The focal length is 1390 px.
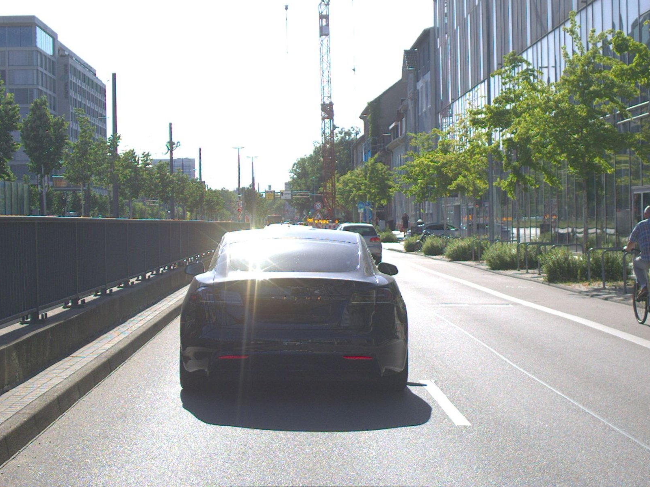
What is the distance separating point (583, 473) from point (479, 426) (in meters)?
1.89

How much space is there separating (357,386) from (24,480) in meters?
3.83

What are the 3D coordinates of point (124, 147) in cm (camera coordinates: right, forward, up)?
(-1072, 7413, 509)

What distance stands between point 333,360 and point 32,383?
2.46 meters

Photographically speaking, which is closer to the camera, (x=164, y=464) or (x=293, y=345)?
(x=164, y=464)

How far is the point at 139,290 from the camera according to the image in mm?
19116

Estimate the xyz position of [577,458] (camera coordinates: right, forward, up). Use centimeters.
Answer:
(160, 886, -136)

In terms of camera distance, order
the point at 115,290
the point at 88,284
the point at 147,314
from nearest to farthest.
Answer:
the point at 88,284, the point at 115,290, the point at 147,314

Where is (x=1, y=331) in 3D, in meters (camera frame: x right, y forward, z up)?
(-2.76, 11.88, -0.75)

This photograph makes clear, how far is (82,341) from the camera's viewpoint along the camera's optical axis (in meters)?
14.0

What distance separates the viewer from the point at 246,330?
10.8 meters

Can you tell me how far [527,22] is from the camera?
66252 millimetres

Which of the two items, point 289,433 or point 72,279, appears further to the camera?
point 72,279

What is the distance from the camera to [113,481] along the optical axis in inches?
312

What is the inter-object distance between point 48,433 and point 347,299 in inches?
105

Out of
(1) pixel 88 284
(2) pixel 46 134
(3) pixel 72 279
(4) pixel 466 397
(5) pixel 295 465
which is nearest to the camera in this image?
(5) pixel 295 465

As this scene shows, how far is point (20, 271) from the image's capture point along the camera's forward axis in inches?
474

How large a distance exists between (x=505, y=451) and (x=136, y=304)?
1064 centimetres

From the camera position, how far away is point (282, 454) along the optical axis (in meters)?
8.96

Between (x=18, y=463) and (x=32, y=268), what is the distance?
171 inches

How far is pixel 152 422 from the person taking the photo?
1020 cm

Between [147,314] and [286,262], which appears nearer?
[286,262]

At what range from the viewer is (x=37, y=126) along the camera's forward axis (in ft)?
177
